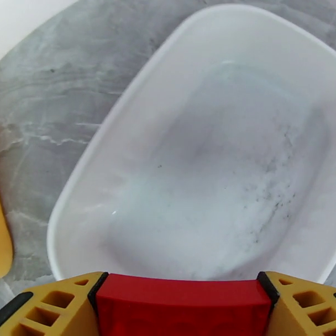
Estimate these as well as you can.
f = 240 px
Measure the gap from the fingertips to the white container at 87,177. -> Approx. 8.8 cm
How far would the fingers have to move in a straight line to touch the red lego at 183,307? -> Approx. 2.7 cm
